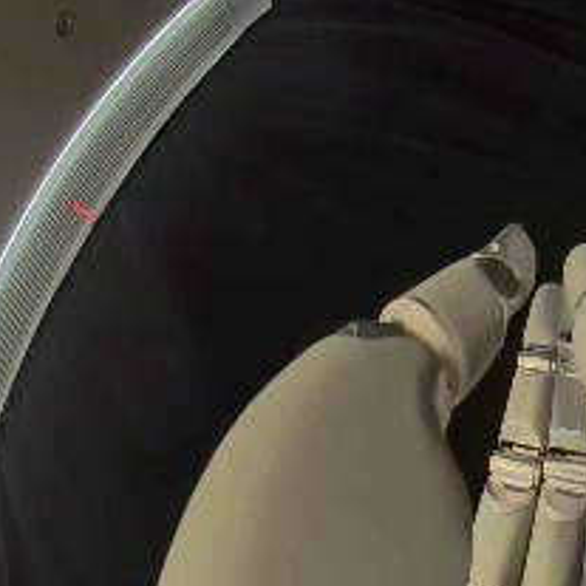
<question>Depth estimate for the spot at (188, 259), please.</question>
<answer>1106 millimeters</answer>
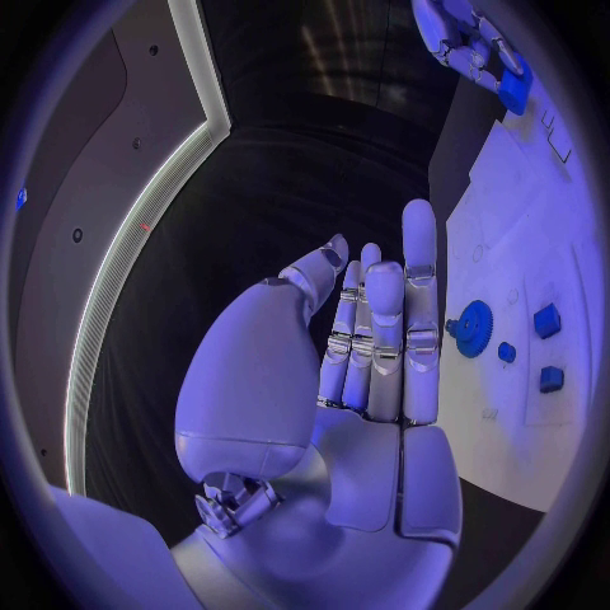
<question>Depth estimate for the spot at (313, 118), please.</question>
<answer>1131 millimeters</answer>
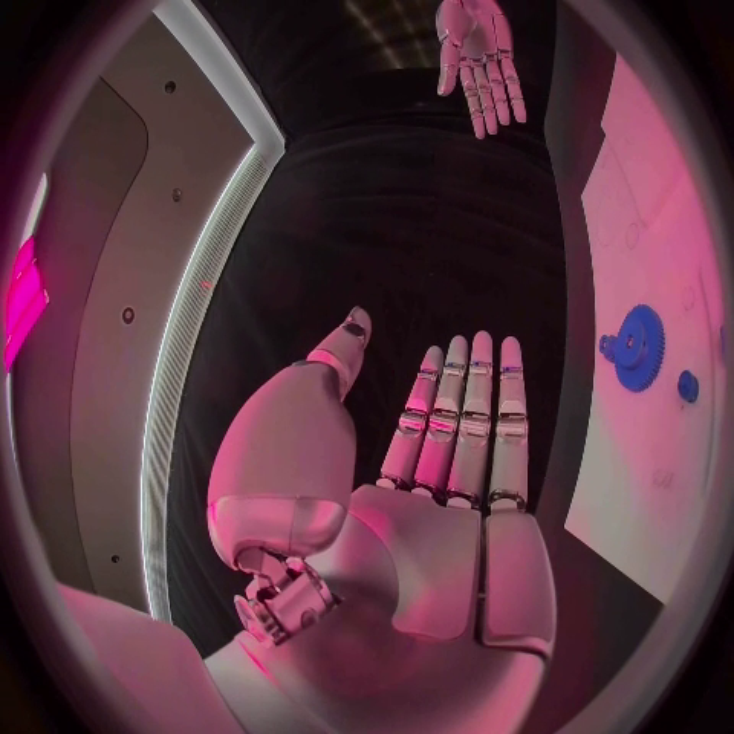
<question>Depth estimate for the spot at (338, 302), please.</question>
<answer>758 millimeters</answer>
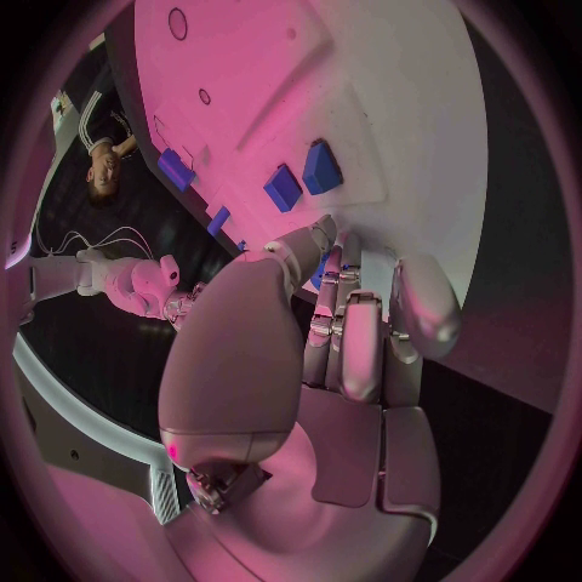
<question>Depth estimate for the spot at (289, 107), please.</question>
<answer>67 millimeters</answer>
